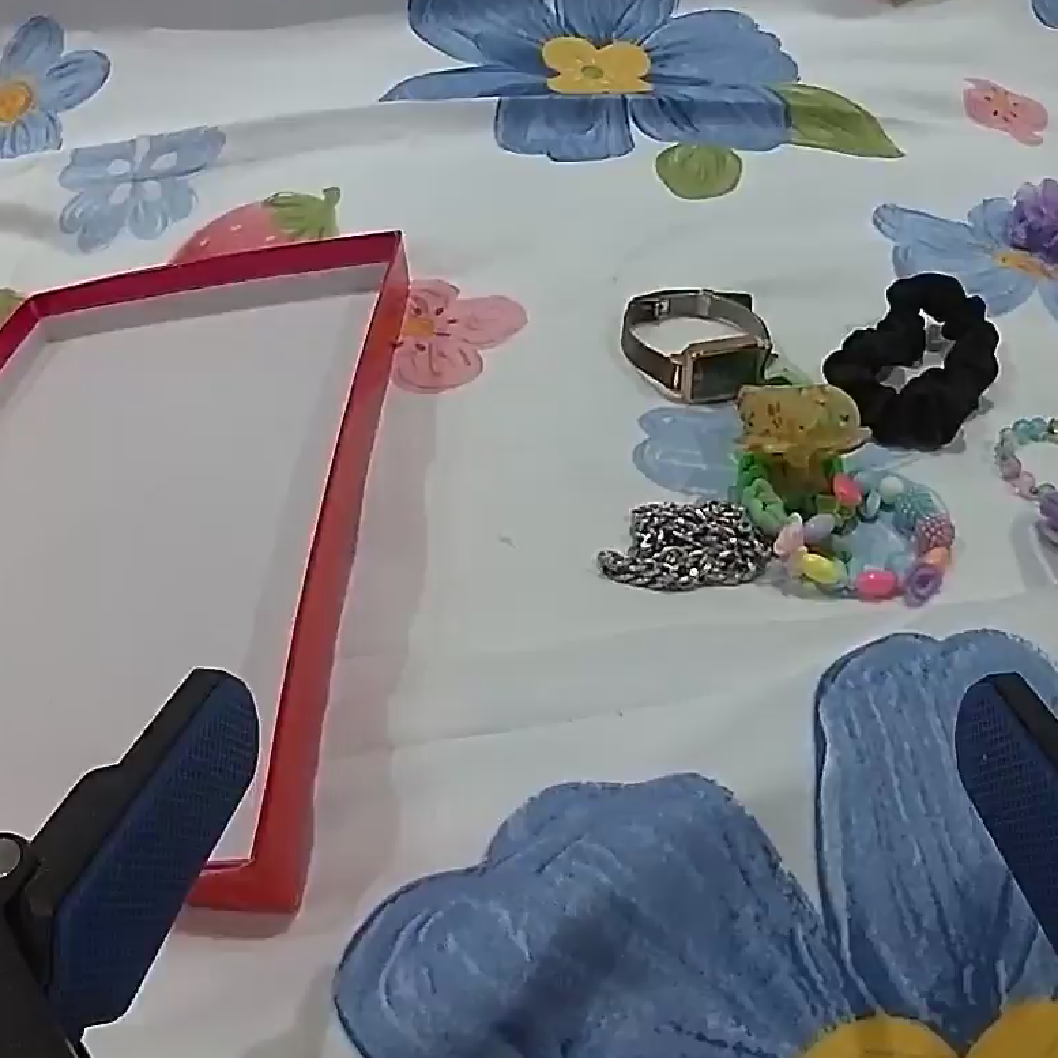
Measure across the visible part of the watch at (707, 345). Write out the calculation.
Actual size ~ 5.9 cm
Edges: (621, 345), (771, 345)
Size in the image = 771 - 621 = 150 px
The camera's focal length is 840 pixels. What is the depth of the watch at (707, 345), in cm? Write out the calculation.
Depth = focal length * actual size / size in the image = 840 * 5.9 / 150 = 33.0 cm
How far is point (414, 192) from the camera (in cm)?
42.9
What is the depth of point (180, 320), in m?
0.363
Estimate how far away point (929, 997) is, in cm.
14.5
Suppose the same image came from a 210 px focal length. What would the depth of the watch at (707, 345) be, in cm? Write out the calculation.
Depth = focal length * actual size / size in the image = 210 * 5.9 / 150 = 8.3 cm
